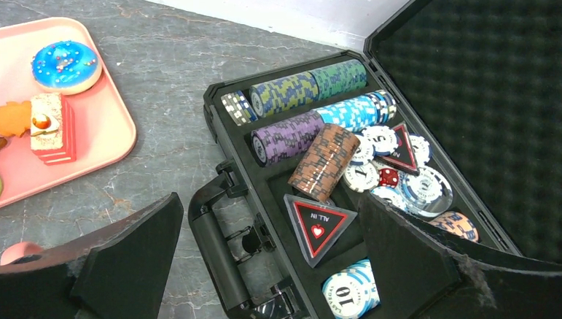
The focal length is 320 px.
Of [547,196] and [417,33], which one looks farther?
[417,33]

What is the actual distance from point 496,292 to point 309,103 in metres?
0.30

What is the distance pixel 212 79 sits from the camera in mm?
404

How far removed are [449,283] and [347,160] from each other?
21.9 cm

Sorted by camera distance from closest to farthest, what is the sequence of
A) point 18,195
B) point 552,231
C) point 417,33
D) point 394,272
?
point 394,272 < point 18,195 < point 552,231 < point 417,33

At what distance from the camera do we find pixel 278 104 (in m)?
0.33

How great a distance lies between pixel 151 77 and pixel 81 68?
0.251 ft

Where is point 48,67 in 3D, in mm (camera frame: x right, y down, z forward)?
(-250, -99, 331)

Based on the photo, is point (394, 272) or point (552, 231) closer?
point (394, 272)

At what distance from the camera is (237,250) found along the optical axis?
307mm

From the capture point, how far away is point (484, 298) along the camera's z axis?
2.45 inches

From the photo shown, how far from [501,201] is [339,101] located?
7.84 inches

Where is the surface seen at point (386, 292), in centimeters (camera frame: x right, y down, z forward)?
(3.8, 4.8, 11.5)

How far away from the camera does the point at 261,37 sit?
0.46m

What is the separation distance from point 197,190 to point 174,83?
14.6cm

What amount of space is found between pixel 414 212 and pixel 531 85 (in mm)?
171

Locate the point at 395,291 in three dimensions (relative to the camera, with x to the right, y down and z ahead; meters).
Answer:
(0.039, 0.045, 0.106)

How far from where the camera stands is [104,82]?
14.38 inches

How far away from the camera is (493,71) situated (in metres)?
0.34

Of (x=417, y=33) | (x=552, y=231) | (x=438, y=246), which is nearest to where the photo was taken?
(x=438, y=246)

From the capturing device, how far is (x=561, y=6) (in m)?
0.30

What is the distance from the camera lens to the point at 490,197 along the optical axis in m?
0.34

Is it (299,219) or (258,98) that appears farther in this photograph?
(258,98)
